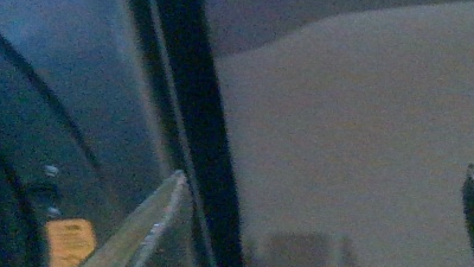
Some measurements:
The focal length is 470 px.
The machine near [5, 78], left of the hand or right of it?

Aligning the TCP with the machine near [5, 78] requires a shift to the left.

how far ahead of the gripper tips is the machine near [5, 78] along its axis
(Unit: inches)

The gripper's remaining advance to be level with the machine near [5, 78] is 5.4 in.

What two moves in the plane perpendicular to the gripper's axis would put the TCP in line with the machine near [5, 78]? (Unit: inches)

The sideways and vertical offset from the gripper's axis to the machine near [5, 78] is 6.0 in left and 2.3 in down.

